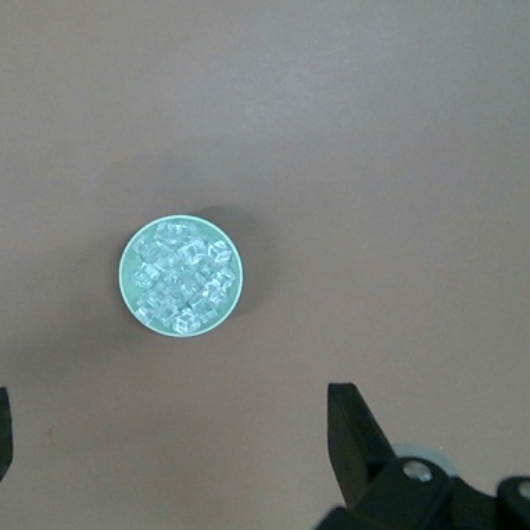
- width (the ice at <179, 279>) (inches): 4.5
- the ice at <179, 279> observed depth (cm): 60.1
